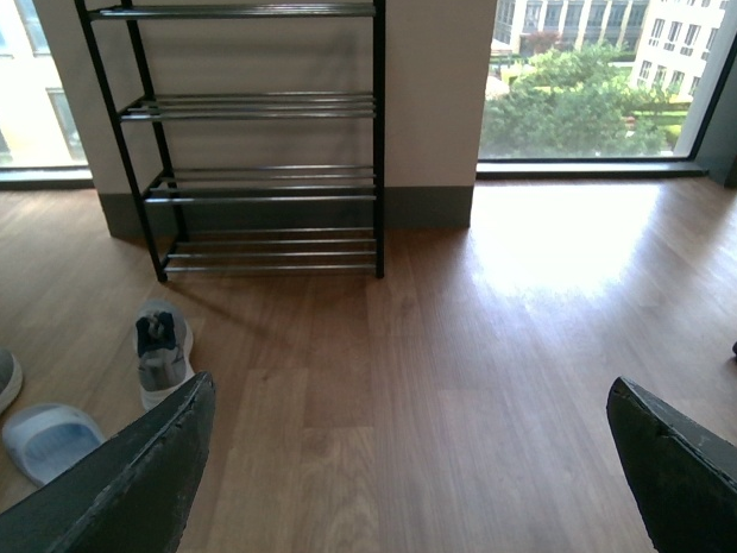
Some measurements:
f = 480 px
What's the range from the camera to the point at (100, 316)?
Roughly 36.2in.

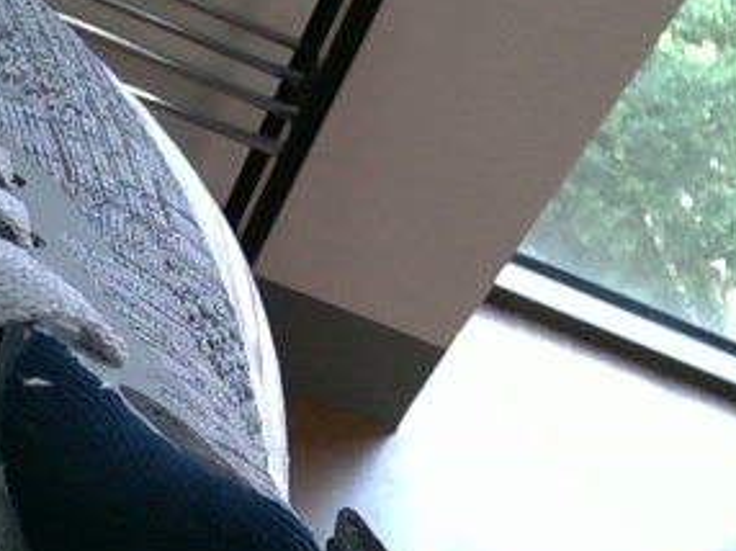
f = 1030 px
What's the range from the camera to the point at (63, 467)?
Roughly 2.8in.

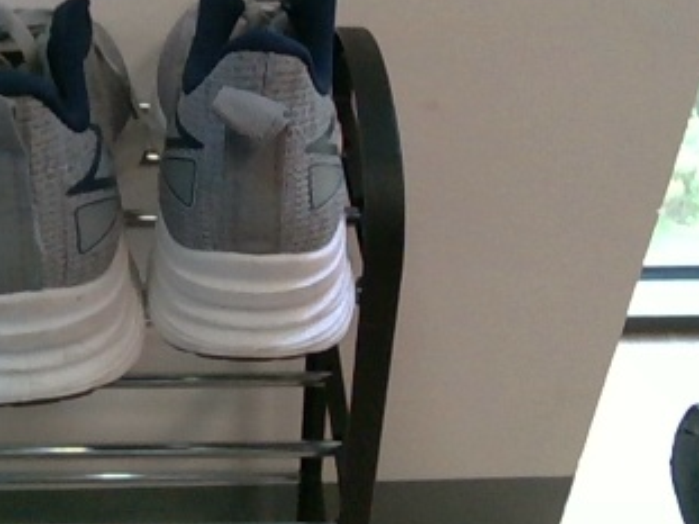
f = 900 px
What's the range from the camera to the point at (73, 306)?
Roughly 12.3in.

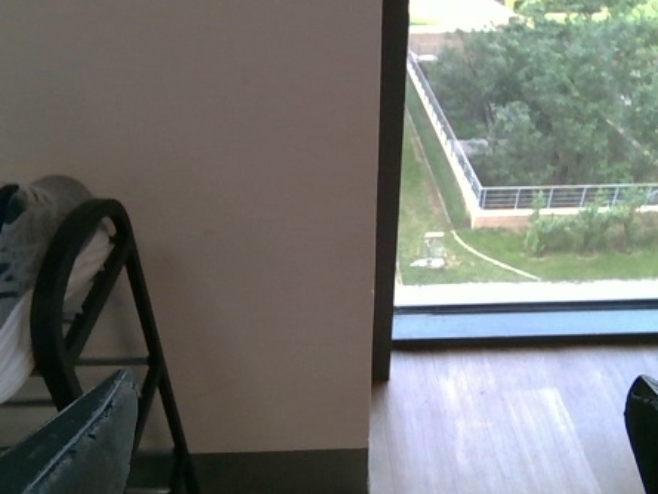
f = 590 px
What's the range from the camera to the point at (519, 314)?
Roughly 47.1in.

